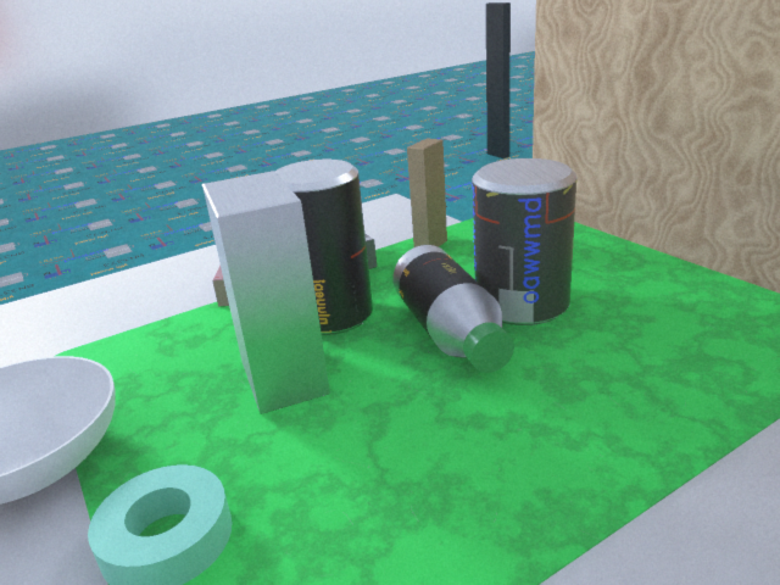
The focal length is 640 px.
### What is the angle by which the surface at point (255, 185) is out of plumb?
approximately 90 degrees

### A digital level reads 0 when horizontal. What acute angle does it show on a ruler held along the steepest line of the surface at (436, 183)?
approximately 90 degrees

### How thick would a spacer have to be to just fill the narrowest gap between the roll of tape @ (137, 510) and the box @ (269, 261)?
approximately 6.9 centimetres

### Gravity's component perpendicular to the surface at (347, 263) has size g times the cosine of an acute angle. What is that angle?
approximately 90 degrees

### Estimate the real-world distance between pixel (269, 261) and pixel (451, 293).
approximately 12.9 centimetres

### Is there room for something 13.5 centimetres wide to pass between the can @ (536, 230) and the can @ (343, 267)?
no

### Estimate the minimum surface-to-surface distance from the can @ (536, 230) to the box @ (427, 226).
approximately 9.4 centimetres

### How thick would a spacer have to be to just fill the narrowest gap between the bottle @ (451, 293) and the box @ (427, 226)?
approximately 9.1 centimetres

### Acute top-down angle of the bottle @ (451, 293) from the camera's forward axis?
approximately 16 degrees

